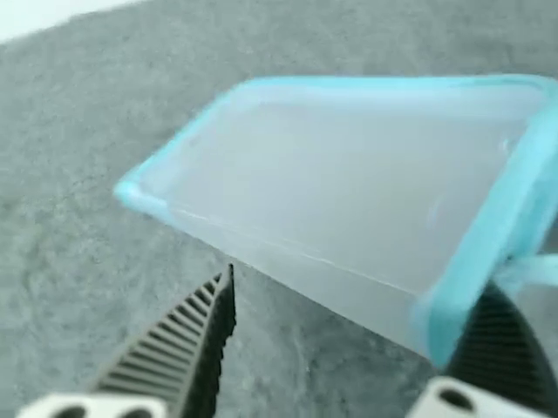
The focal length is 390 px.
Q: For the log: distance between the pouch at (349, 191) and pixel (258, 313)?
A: 0.078m
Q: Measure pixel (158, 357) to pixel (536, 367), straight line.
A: 0.079m
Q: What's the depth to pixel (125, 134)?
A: 0.260m
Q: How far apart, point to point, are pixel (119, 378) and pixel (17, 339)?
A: 0.179m
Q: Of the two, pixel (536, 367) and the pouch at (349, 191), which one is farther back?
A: the pouch at (349, 191)
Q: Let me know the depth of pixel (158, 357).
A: 0.087m
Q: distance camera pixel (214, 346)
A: 0.100m
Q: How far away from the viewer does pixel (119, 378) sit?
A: 0.081m
